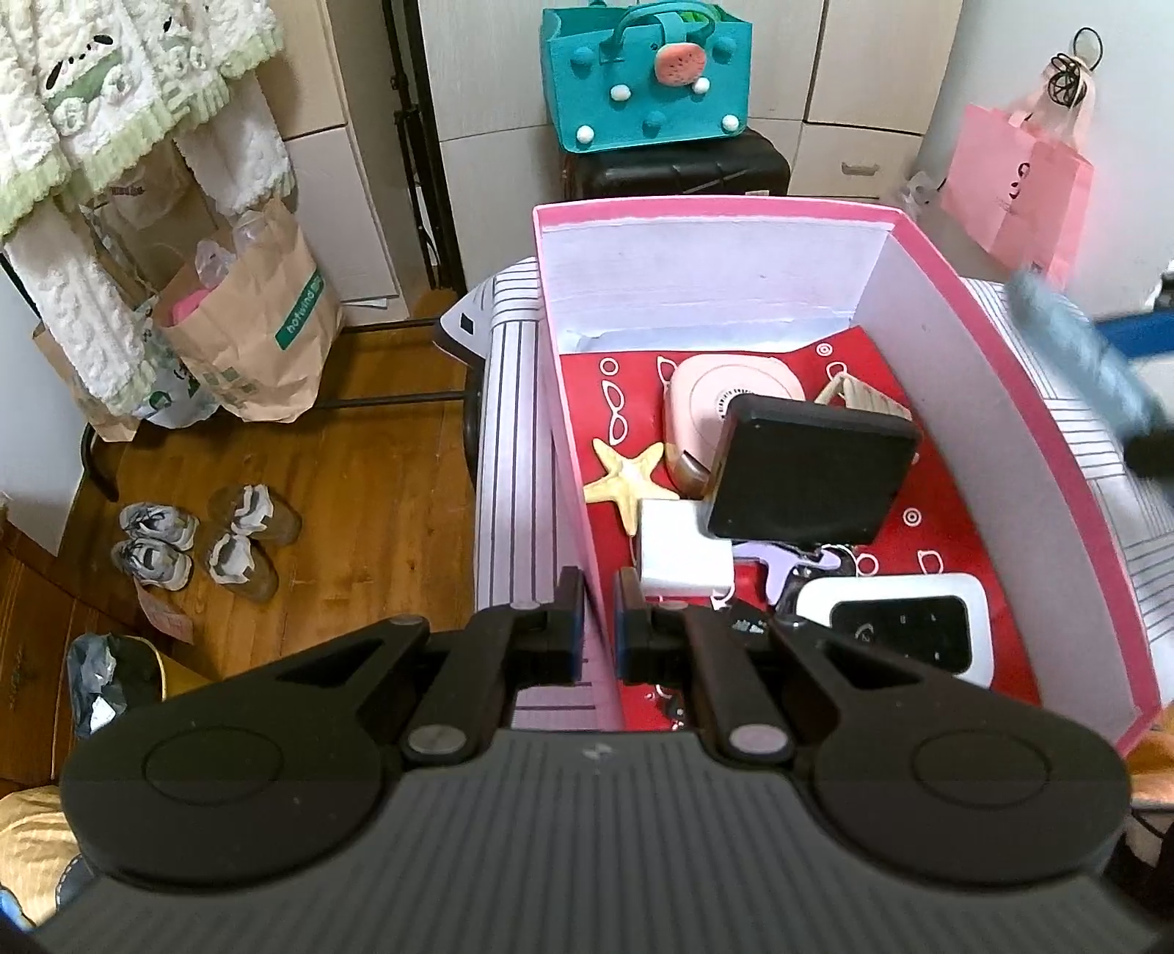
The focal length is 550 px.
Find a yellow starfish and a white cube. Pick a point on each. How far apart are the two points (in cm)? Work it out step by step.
Yellow starfish: pixel (624, 477), depth ≈ 26.0 cm
White cube: pixel (682, 550), depth ≈ 23.1 cm
Gap across the image ≈ 3.9 cm
Depth gap = 26.0 - 23.1 = 2.9 cm
Total distance = √(gap across the image² + depth gap²) = √(3.9² + 2.9²) = 4.9 cm
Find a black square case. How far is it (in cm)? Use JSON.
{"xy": [807, 473], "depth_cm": 21.1}
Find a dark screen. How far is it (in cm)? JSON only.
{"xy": [895, 624], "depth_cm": 20.2}
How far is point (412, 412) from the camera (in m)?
1.115
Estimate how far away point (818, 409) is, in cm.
20.4
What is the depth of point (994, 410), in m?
0.208
